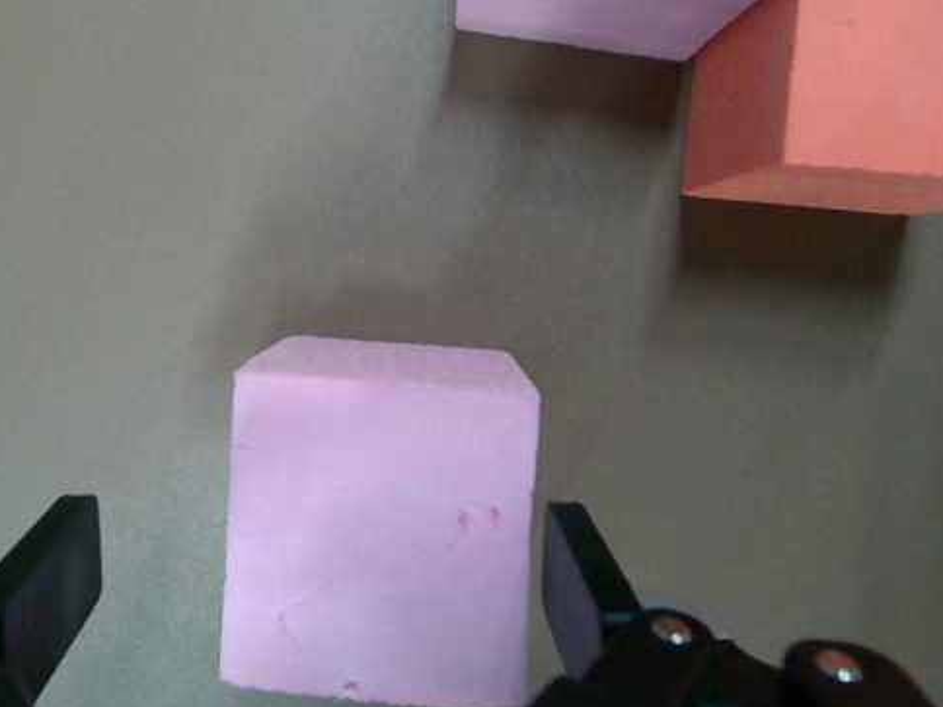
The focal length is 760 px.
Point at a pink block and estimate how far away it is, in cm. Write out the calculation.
Pixel: (384, 460)
Edge pixels: (230, 515), (528, 531)
Apparent span = √((528 - 230)² + (531 - 515)²) = 298 px
True span ≈ 5.8 cm
Distance = focal length · true span / apparent span = 760 · 5.8 / 298 = 14.8 cm
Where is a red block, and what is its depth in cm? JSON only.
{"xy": [842, 96], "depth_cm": 14.0}
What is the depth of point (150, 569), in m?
0.214
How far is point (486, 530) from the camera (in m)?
0.145
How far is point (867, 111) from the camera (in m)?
0.140
